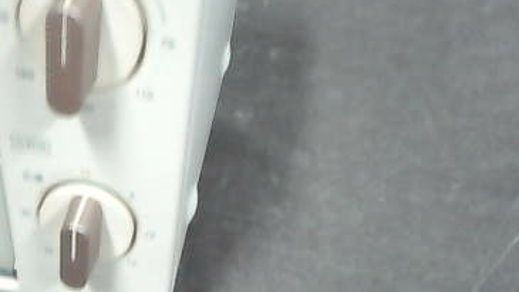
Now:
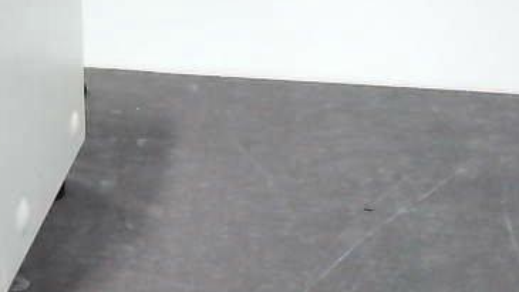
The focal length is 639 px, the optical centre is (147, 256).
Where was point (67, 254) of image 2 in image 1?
[210, 215]
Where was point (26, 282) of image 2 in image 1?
hidden
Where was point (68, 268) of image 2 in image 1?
[214, 235]
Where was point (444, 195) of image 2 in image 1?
out of view
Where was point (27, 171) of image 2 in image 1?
[199, 150]
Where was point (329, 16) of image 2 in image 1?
out of view
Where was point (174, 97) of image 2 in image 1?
out of view
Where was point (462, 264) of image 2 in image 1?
out of view
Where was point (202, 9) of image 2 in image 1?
out of view
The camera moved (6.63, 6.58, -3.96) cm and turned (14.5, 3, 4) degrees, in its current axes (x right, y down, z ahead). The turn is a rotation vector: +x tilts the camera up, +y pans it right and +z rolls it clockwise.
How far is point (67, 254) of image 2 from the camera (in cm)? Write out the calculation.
Match in image 1: (210, 215)
Lens distortion: small
Corrected for the turn = (210, 215) rotated by (-14.5, -3, -4) degrees = (180, 375)
Disparity in y = 375 - 254 = 121 px
Pixels from centre = 375 - 256 = 119 px
Depth = (focal length * move down - pixels from centre * move ahead) / disparity = (639 * 6.58 - 119 * (-3.96)) / 121 = (4204.62 - (-471.24)) / 121 = 4675.86 / 121 = 38.6 cm
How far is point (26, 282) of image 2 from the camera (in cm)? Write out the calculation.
Match in image 1: hidden, so can't triangulate
Depth: about 36.1 cm
